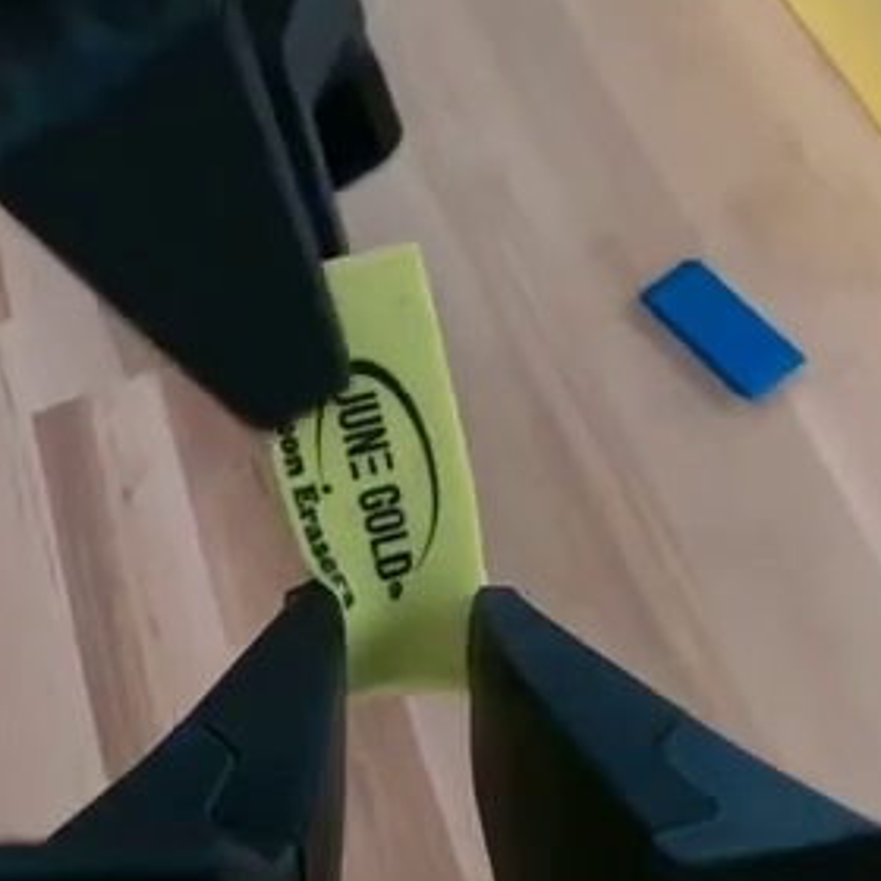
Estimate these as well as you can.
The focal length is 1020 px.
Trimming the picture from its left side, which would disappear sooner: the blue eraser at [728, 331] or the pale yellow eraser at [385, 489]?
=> the pale yellow eraser
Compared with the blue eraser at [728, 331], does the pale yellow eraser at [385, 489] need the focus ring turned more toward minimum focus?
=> yes
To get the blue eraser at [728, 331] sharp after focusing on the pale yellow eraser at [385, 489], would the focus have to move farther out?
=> yes
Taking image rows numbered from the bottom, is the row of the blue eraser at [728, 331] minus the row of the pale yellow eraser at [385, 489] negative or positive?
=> positive
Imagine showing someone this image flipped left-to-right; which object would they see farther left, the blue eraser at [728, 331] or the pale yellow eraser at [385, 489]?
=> the blue eraser
